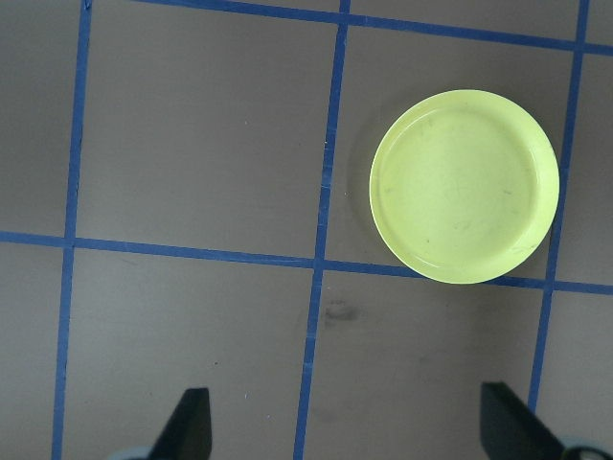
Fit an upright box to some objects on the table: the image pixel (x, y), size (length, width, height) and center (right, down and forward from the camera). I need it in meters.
1. yellow plate: [464, 186]; [0.180, 0.180, 0.015]; [0.154, -0.040, 0.434] m

